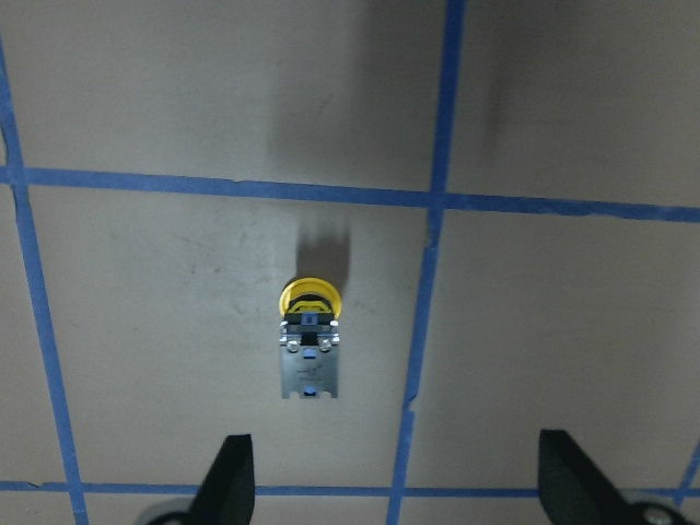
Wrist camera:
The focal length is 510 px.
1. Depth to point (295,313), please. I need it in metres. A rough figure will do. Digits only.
0.28
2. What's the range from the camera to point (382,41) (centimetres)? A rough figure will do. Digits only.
27
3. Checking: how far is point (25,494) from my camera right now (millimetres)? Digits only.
377
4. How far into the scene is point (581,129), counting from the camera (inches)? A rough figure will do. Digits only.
12
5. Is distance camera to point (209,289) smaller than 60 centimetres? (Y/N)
Y.
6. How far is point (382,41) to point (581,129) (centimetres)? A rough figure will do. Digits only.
13
